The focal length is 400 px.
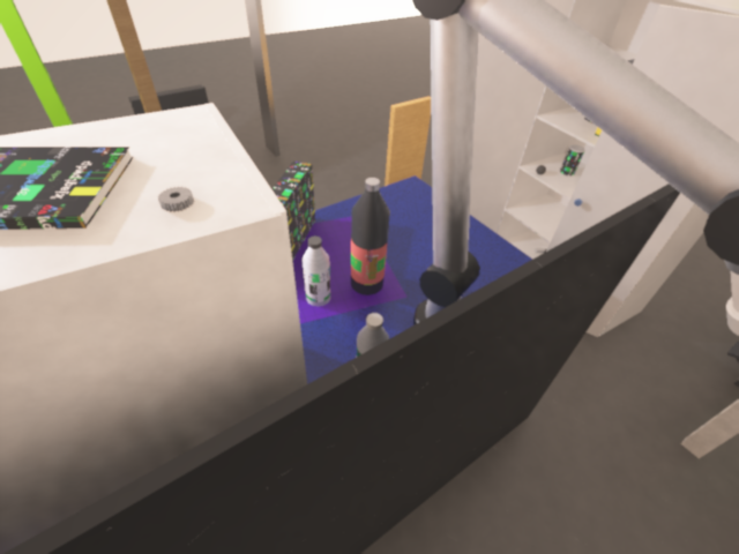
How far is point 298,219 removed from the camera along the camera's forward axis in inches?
43.86

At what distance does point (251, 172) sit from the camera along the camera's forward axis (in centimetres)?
45.4

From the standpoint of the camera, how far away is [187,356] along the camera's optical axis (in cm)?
46.2

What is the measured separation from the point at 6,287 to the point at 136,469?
0.35 m

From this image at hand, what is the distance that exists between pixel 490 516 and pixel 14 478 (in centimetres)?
123.7

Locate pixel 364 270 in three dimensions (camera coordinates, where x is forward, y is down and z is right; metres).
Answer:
(0.992, -0.016, -0.013)

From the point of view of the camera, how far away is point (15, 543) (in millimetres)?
526

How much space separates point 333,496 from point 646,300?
1746 millimetres

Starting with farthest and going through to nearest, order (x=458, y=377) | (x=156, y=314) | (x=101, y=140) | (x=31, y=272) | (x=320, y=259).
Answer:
1. (x=320, y=259)
2. (x=458, y=377)
3. (x=101, y=140)
4. (x=156, y=314)
5. (x=31, y=272)

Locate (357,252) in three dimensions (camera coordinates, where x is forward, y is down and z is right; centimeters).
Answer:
(96.2, -5.9, -2.9)

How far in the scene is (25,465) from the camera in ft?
1.47

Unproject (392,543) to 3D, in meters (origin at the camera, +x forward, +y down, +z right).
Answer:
(1.202, 0.790, 0.067)

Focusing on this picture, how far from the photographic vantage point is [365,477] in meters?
0.73

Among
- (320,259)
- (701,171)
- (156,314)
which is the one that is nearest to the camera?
(156,314)

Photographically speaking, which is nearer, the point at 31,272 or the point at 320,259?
the point at 31,272

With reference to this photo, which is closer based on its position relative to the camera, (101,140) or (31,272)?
(31,272)

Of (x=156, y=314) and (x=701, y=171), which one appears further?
(x=701, y=171)

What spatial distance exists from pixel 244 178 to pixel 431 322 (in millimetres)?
285

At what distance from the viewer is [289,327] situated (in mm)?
519

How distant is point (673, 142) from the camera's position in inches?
17.87

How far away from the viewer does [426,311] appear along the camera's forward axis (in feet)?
3.13

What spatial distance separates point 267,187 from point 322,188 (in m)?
2.17

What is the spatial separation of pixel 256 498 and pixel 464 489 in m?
1.01
